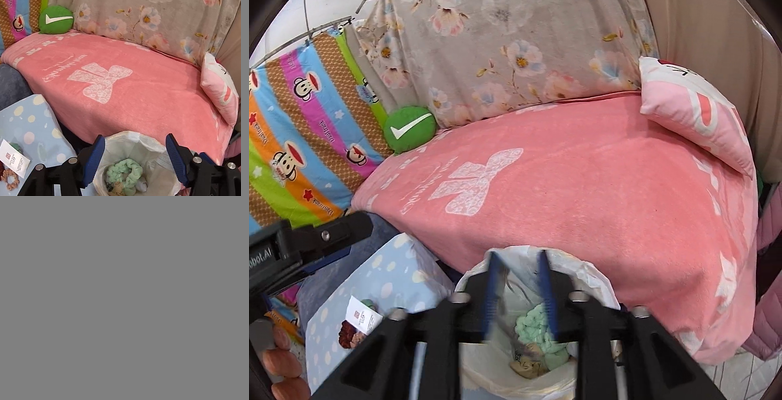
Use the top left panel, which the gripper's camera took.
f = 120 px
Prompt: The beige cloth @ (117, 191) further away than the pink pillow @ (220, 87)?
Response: No.

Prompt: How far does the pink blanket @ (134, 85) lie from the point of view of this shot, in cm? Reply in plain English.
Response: From the viewpoint of this photo, the pink blanket @ (134, 85) is 52.6cm away.

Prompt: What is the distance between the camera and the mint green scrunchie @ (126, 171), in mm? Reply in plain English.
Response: From where the picture was taken, the mint green scrunchie @ (126, 171) is about 443mm away.

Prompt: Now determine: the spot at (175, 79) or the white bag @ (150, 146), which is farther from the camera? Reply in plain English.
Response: Of the spot at (175, 79) and the white bag @ (150, 146), the one sitting further away is the spot at (175, 79).

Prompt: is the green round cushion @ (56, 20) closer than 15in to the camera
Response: No.

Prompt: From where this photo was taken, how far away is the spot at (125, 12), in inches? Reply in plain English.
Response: From the viewpoint of this photo, the spot at (125, 12) is 29.3in away.

